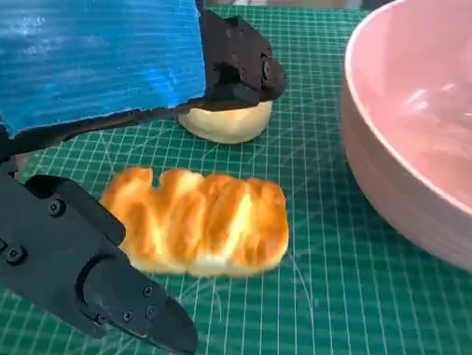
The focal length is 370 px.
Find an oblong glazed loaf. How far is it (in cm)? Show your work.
Pixel: (201, 223)
Endpoints: (191, 274), (198, 172)
Size in the image = sqrt((198 - 191)**2 + (274 - 172)**2) = 102 px
Physical size ~ 5.9 cm
Distance from the camera = focal length * physical size / size in the image = 370 * 5.9 / 102 = 21.4 cm
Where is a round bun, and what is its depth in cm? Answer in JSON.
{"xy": [227, 122], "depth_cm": 25.7}
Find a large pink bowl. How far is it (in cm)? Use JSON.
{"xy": [433, 127], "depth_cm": 27.6}
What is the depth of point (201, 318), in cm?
20.8
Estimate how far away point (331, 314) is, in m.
0.21
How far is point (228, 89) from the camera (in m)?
0.11
